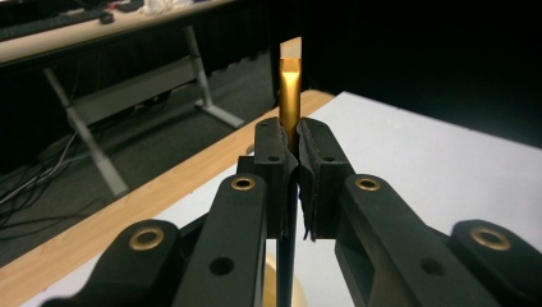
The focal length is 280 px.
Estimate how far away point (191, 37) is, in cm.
168.1
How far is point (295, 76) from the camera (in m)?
0.100
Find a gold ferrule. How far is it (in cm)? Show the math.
Position in the image: (290, 63)
Opposite edges: (288, 143), (291, 58)
Apparent size = sqrt((291 - 288)^2 + (143 - 58)^2) = 85 px
True size ≈ 3.2 cm
Depth = focal length * true size / apparent size = 280 * 3.2 / 85 = 10.5 cm
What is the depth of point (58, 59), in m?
0.845
